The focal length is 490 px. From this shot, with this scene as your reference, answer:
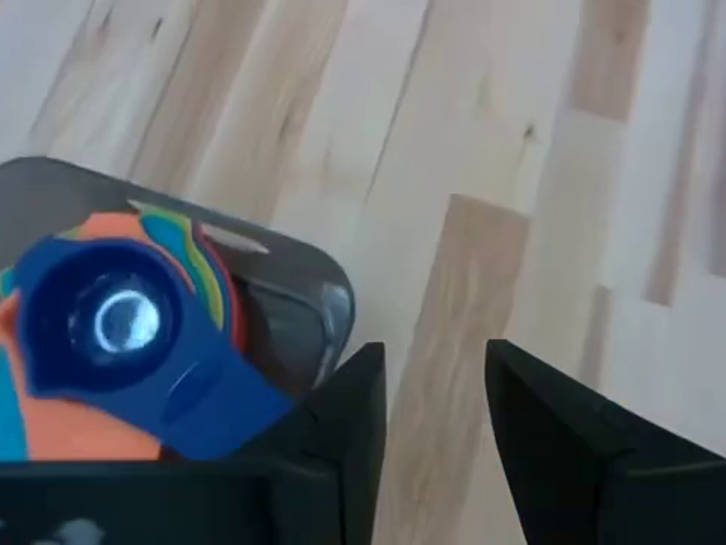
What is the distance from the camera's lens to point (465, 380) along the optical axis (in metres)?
0.248

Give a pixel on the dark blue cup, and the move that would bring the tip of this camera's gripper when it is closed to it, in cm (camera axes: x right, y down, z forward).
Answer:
(115, 324), offset (-10.3, -0.2, 6.8)

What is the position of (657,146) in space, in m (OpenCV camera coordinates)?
(0.175, -0.075, 0.281)

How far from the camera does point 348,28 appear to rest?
0.931 feet

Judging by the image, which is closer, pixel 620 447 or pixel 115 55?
pixel 620 447

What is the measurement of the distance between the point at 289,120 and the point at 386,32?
79 mm

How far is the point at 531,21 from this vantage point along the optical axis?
292 mm

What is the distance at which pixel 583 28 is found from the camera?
0.963 ft

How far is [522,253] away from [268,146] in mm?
149

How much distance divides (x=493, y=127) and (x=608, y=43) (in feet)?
0.321

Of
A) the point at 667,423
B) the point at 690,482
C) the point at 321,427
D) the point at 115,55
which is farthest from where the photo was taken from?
the point at 115,55

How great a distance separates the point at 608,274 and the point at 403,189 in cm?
12.3

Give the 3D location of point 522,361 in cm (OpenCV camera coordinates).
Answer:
(3.0, 1.7, 9.2)

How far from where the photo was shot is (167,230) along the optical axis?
7.19 inches

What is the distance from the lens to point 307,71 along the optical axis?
277 mm

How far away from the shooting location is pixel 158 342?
17.5cm

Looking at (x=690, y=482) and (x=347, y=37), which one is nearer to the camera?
(x=690, y=482)

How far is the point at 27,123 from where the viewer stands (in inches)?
10.30
